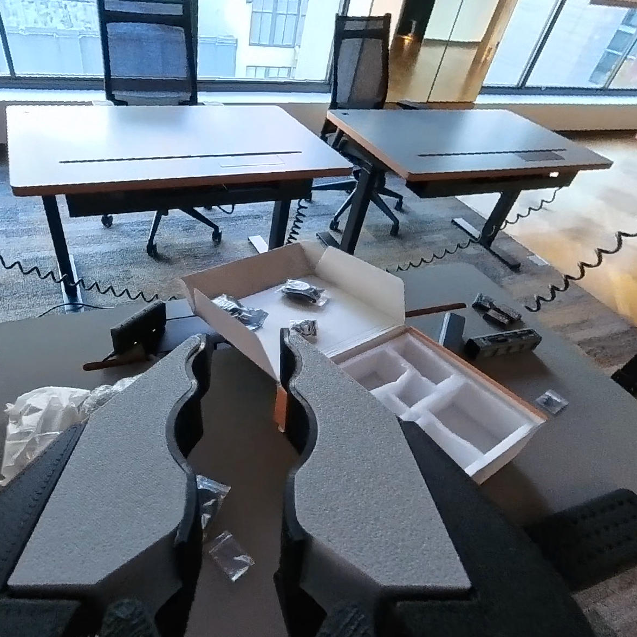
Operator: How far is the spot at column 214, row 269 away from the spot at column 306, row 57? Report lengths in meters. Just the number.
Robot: 3.48
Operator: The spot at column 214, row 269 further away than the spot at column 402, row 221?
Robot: No.
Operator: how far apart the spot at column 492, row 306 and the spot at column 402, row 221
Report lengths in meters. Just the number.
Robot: 2.06
